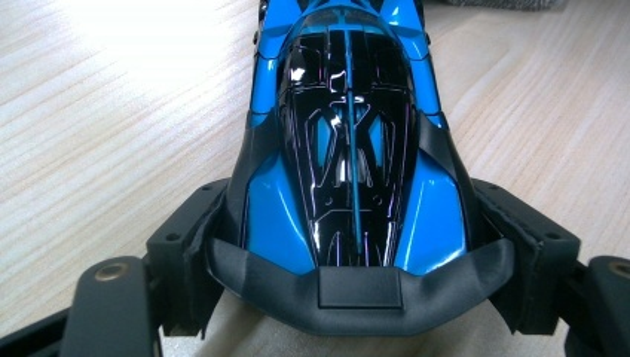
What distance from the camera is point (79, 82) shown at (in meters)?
0.141

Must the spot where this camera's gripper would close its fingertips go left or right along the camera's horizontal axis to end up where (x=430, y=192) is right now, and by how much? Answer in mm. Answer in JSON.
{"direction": "right", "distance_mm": 17}

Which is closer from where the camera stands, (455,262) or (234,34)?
(455,262)

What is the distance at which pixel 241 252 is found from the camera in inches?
2.64

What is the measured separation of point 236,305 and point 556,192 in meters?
0.116

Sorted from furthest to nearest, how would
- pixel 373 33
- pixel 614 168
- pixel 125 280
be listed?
pixel 614 168
pixel 373 33
pixel 125 280

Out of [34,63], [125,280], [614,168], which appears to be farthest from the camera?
[34,63]

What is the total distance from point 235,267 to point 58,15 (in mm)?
185

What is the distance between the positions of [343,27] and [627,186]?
11.7 centimetres

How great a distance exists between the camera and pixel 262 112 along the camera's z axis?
0.093 m

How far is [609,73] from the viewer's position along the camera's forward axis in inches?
5.72

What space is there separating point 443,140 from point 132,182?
0.346 feet

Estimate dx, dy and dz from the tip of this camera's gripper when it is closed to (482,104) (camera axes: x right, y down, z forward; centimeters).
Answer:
(6.1, -3.8, 2.3)

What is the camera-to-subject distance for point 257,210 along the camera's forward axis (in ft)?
0.245

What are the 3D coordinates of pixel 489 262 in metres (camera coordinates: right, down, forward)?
(0.035, 0.017, 0.063)

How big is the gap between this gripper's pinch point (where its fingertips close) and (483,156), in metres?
0.057

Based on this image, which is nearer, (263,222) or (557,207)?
(263,222)

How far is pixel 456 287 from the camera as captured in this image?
60mm

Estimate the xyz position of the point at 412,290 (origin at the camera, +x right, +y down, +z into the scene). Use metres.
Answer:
(0.019, 0.021, 0.060)

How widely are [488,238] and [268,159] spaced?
0.056m

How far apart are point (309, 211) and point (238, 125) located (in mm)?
70

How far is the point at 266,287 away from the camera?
62mm

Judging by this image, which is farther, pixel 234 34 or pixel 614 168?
pixel 234 34

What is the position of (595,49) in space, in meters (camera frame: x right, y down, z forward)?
(0.135, -0.062, 0.153)

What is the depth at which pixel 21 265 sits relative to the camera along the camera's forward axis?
101 mm

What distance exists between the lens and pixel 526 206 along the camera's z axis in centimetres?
7.2

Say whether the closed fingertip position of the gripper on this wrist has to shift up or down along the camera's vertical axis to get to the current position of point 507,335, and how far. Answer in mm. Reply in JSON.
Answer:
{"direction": "down", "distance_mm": 38}
